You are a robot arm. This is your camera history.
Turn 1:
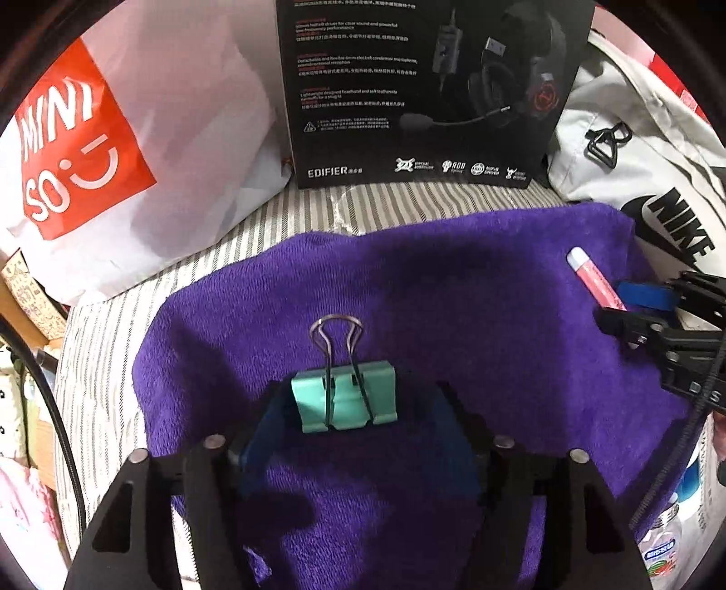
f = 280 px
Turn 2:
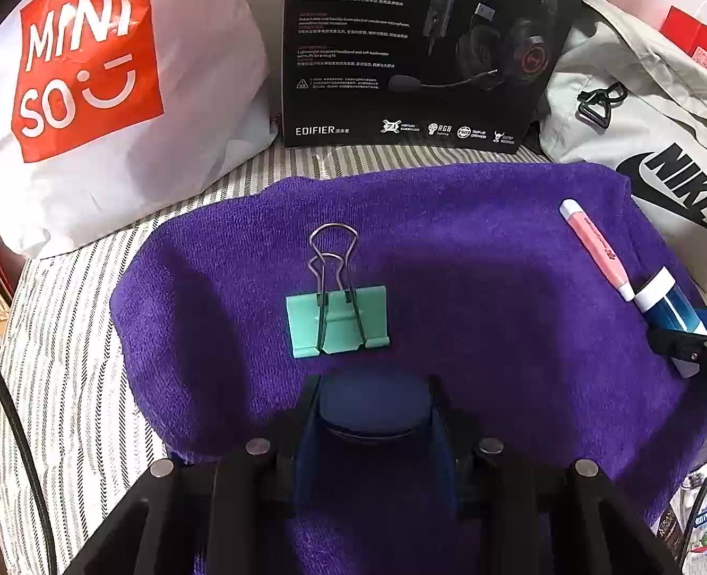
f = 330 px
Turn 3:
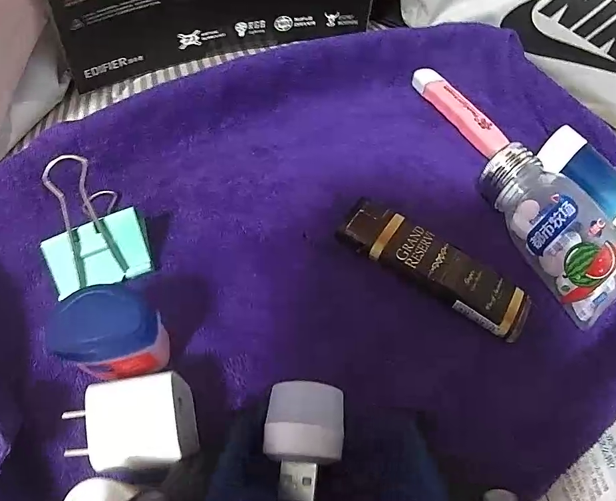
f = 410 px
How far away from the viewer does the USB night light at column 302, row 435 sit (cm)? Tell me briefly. Approximately 10.2 centimeters.
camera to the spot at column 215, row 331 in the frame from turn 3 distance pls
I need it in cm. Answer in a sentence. The depth is 14.0 centimeters.
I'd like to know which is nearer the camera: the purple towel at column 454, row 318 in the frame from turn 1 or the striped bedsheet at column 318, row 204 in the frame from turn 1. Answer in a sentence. The closer one is the purple towel.
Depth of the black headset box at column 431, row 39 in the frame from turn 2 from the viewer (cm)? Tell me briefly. About 16.7 centimeters.
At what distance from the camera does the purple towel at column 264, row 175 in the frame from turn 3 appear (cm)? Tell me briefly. Looks like 18.3 centimeters.
